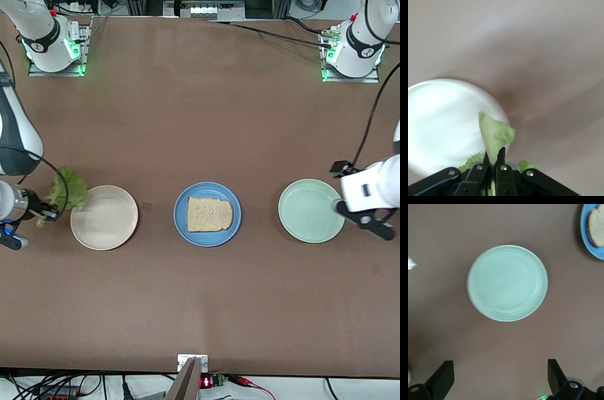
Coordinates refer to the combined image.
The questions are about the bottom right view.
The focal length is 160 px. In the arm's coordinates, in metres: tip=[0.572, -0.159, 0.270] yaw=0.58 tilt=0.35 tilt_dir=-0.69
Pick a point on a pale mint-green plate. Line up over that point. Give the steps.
Pale mint-green plate: at (507, 283)
Where the gripper would land: (495, 284)
Offset right in the image ≈ 0.032 m
Offset up in the image ≈ 0.000 m
Image right, in the arm's axes = (cos(yaw), sin(yaw)) = (cos(0.58), sin(0.58)) = (0.836, 0.548)
Image up, in the arm's axes = (-sin(yaw), cos(yaw)) = (-0.548, 0.836)
Move = offset right × image right + offset up × image up = 0.032 × (0.836, 0.548) + 0.000 × (-0.548, 0.836) = (0.027, 0.018) m
Goal = tip + move = (0.572, -0.159) + (0.027, 0.018) = (0.599, -0.141) m
Length of the move = √(0.027² + 0.018²) = 0.032 m
Lined up already (within 0.02 m)? 0.032 ≥ 0.02, so no
